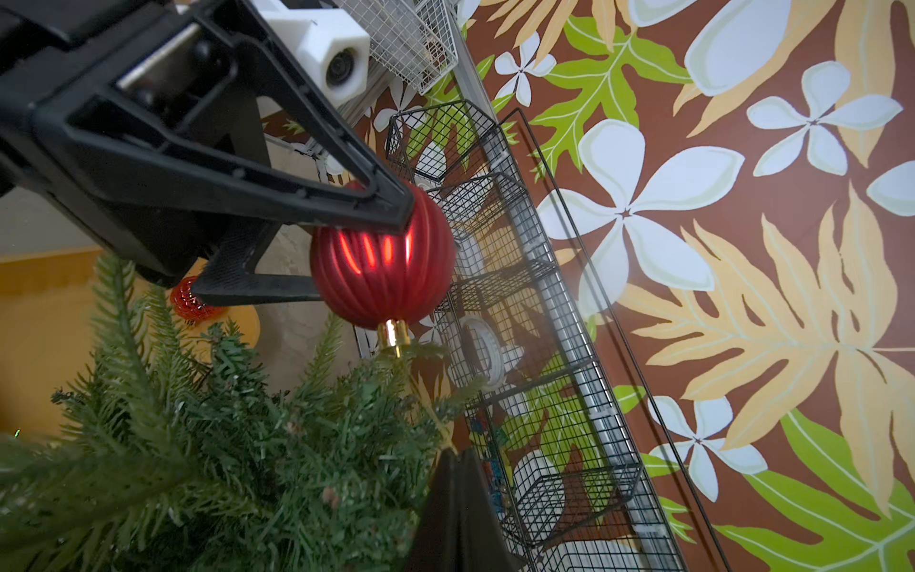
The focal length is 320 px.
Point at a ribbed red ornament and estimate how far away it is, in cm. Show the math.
Pixel: (381, 267)
Edge pixels: (322, 299), (450, 229)
Apparent size = sqrt((450 - 322)^2 + (299 - 229)^2) = 146 px
Actual size: about 5.2 cm
Distance = focal length * actual size / apparent size = 320 * 5.2 / 146 = 11.4 cm
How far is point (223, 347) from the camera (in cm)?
15.4
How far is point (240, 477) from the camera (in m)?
0.153
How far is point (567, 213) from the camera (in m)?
0.409
